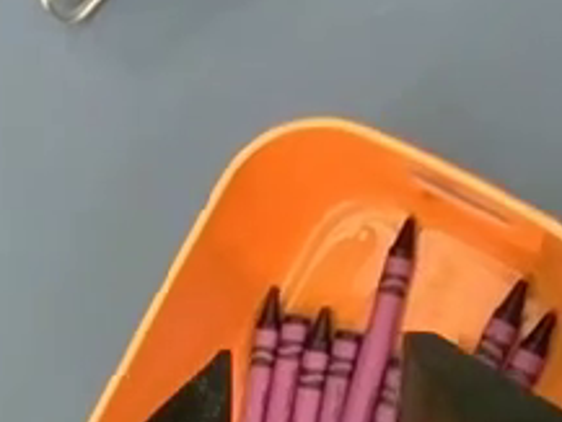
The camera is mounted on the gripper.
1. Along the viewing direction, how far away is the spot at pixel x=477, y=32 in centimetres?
26.3
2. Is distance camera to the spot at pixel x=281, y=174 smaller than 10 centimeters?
no
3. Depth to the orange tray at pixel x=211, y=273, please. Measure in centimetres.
23.1
